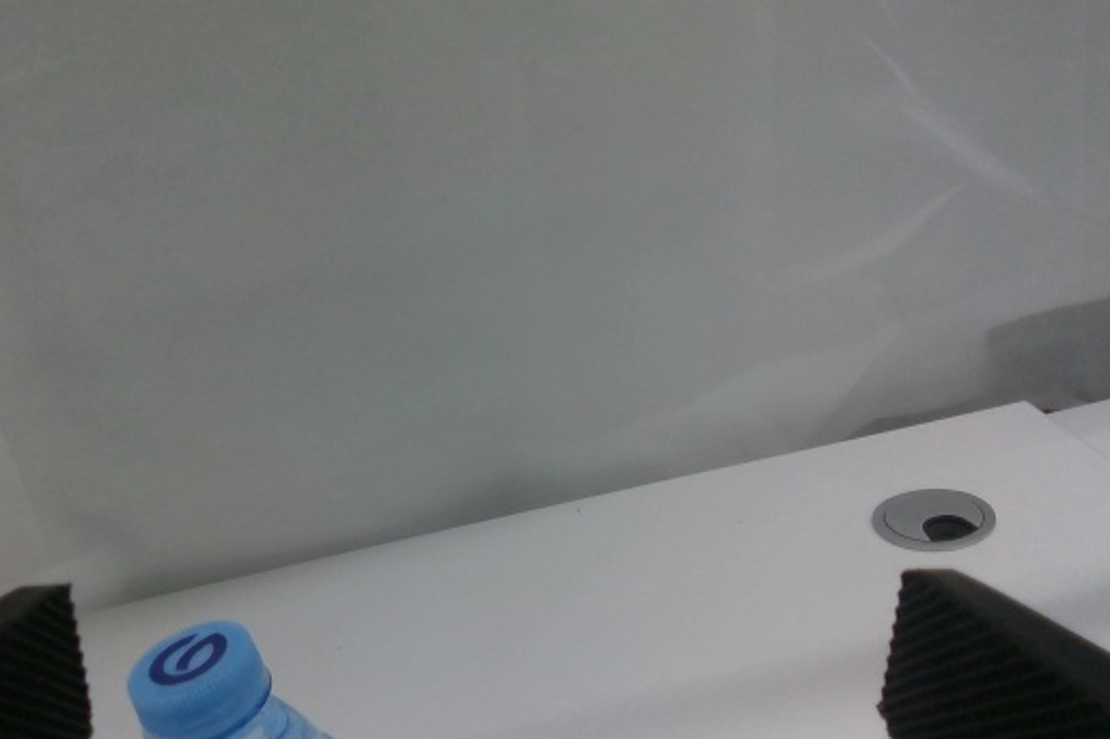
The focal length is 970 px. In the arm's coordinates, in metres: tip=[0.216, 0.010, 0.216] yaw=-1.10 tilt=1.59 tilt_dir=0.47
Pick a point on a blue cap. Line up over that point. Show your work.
Blue cap: at (199, 679)
Where the gripper would land: below the image
Offset right in the image ≈ -0.079 m
Offset up in the image ≈ 0.088 m
Image right, in the arm's axes = (cos(yaw), sin(yaw)) = (cos(-1.10), sin(-1.10)) = (0.454, -0.891)
Image up, in the arm's axes = (-sin(yaw), cos(yaw)) = (0.891, 0.454)
Move = offset right × image right + offset up × image up = -0.079 × (0.454, -0.891) + 0.088 × (0.891, 0.454) = (0.043, 0.110) m
Target = tip + move = (0.216, 0.010) + (0.043, 0.110) = (0.259, 0.120) m
Distance to move = √(0.043² + 0.110²) = 0.118 m
Lined up before the move (within 0.02 m)? 0.118 ≥ 0.02, so no
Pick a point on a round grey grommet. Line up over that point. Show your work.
Round grey grommet: at (936, 520)
Where the gripper would land: below the image
Offset right in the image ≈ 0.189 m
Offset up in the image ≈ 0.335 m
Image right, in the arm's axes = (cos(yaw), sin(yaw)) = (cos(-1.10), sin(-1.10)) = (0.454, -0.891)
Image up, in the arm's axes = (-sin(yaw), cos(yaw)) = (0.891, 0.454)
Move = offset right × image right + offset up × image up = 0.189 × (0.454, -0.891) + 0.335 × (0.891, 0.454) = (0.384, -0.016) m
Target = tip + move = (0.216, 0.010) + (0.384, -0.016) = (0.600, -0.006) m
Distance to move = √(0.384² + (-0.016)²) = 0.384 m
Lined up before the move (within 0.02 m)? 0.384 ≥ 0.02, so no
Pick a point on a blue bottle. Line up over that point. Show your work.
Blue bottle: at (223, 731)
Where the gripper would land: below the image
Offset right in the image ≈ -0.075 m
Offset up in the image ≈ 0.083 m
Image right, in the arm's axes = (cos(yaw), sin(yaw)) = (cos(-1.10), sin(-1.10)) = (0.454, -0.891)
Image up, in the arm's axes = (-sin(yaw), cos(yaw)) = (0.891, 0.454)
Move = offset right × image right + offset up × image up = -0.075 × (0.454, -0.891) + 0.083 × (0.891, 0.454) = (0.040, 0.105) m
Target = tip + move = (0.216, 0.010) + (0.040, 0.105) = (0.256, 0.115) m
Distance to move = √(0.040² + 0.105²) = 0.112 m
Lined up before the move (within 0.02 m)? 0.112 ≥ 0.02, so no
